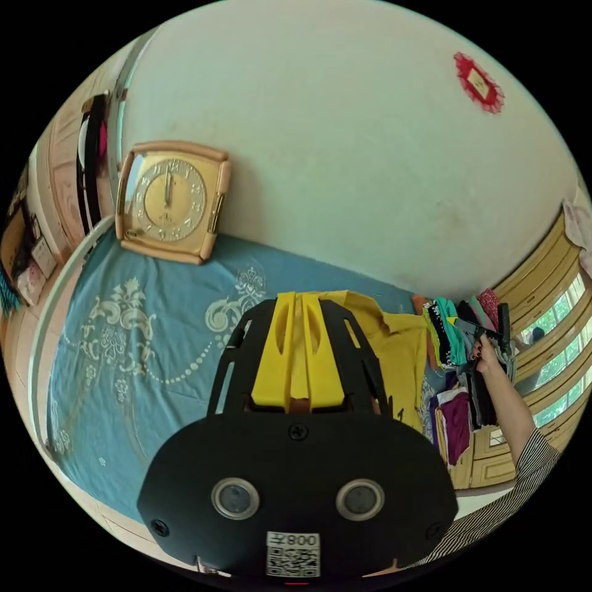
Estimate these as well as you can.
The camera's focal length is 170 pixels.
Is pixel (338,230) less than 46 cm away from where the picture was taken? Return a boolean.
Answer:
false
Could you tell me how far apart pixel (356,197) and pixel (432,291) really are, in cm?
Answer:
118.4 cm
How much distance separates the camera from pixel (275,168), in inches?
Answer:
21.9 in
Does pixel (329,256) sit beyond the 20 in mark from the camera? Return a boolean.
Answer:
true
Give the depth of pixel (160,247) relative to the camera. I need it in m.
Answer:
0.587 m
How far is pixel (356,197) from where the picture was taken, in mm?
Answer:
670 mm
